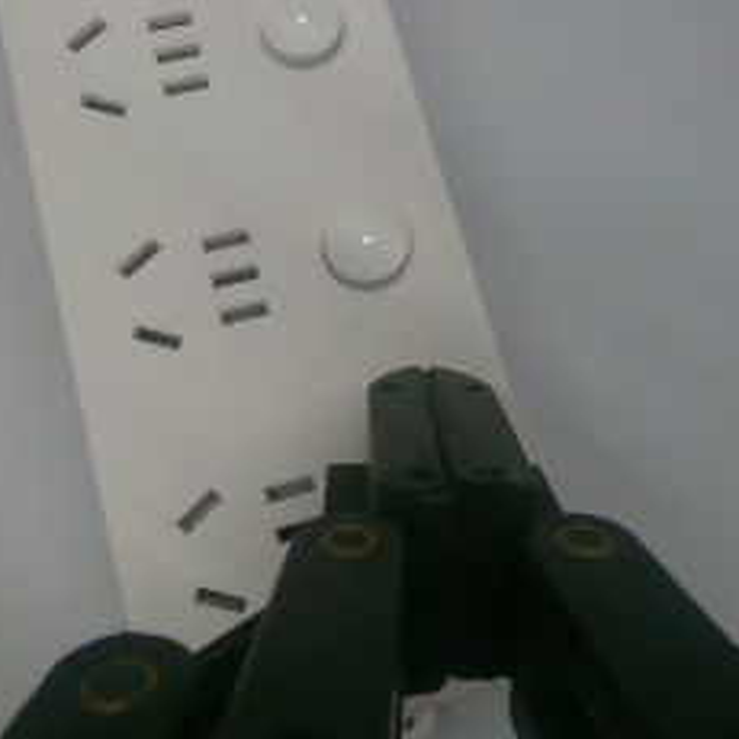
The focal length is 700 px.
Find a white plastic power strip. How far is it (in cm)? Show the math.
Pixel: (261, 271)
Edges: (68, 328), (460, 243)
Span in the image = √((460 − 68)² + (328 − 243)²) = 401 px
Physical span ≈ 6.4 cm
Depth = focal length × physical span ÷ span in the image = 700 × 6.4 ÷ 401 = 11.2 cm
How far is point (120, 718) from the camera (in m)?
0.052
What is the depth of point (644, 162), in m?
0.156
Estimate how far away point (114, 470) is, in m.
0.105
